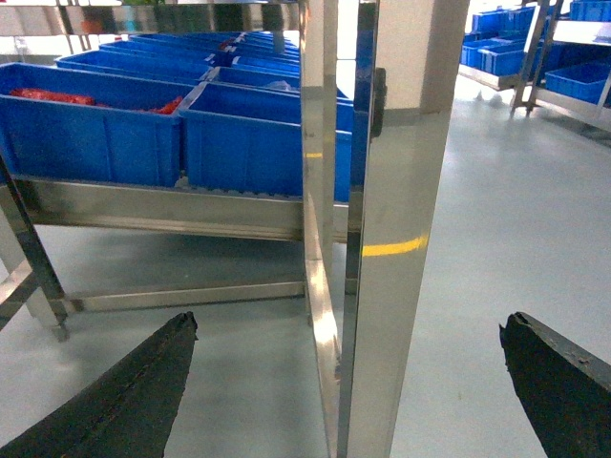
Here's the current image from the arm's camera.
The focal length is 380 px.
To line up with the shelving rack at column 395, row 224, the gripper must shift right.
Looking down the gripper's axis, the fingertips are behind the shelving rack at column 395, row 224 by 10cm.
